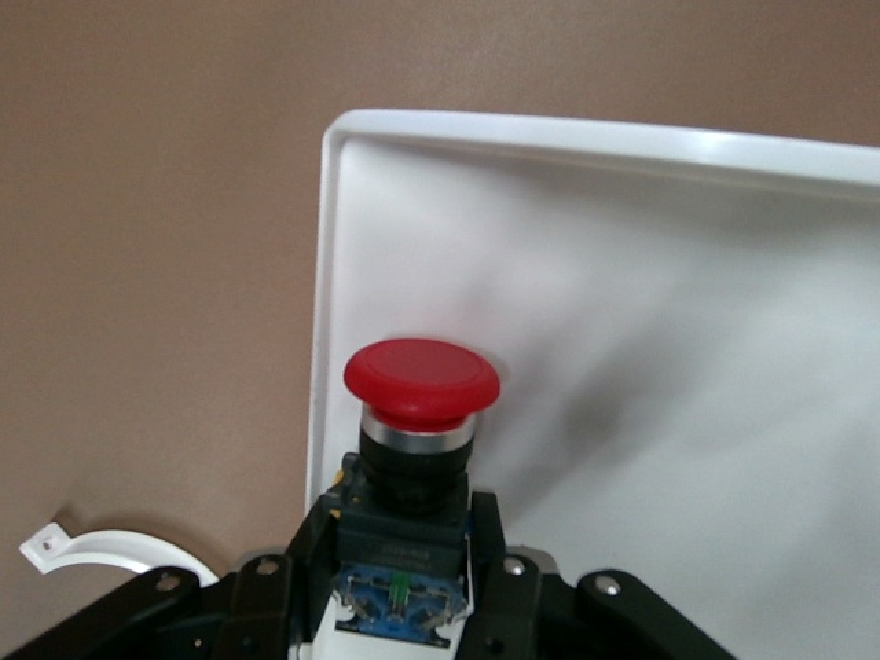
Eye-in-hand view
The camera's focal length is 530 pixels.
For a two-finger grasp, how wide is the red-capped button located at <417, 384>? Approx. 1.5 inches.
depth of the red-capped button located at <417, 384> Approx. 5.1 inches.
